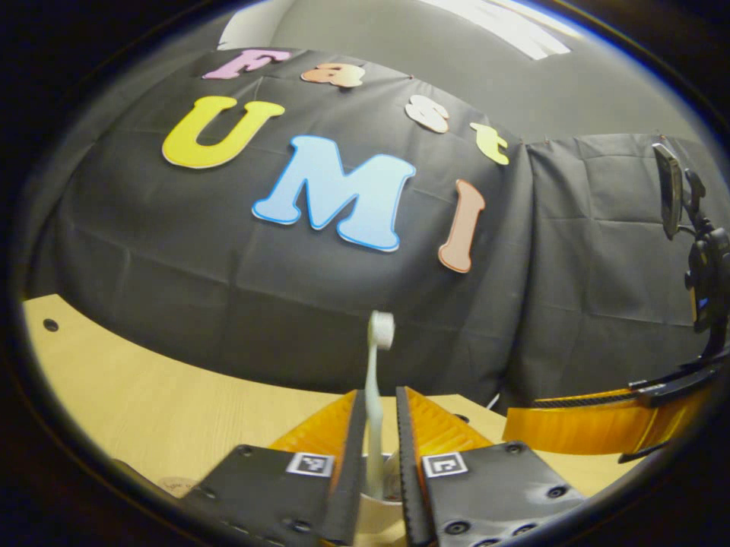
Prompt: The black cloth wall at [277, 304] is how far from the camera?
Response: 60.9 centimeters

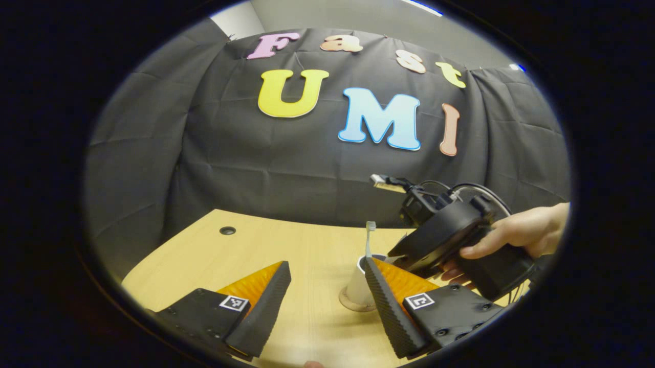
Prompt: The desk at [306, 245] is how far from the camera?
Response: 55.9 centimeters

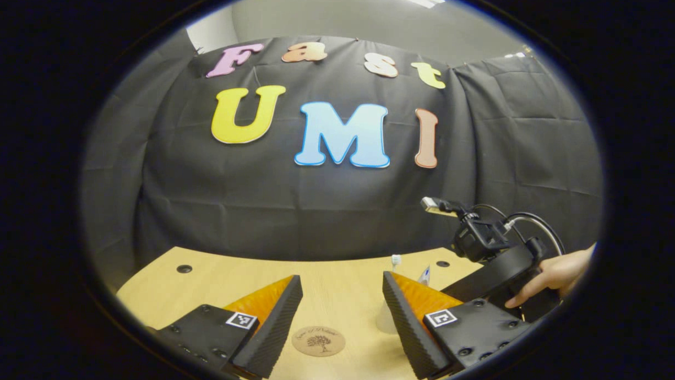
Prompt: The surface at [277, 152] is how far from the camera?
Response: 71.2 centimeters

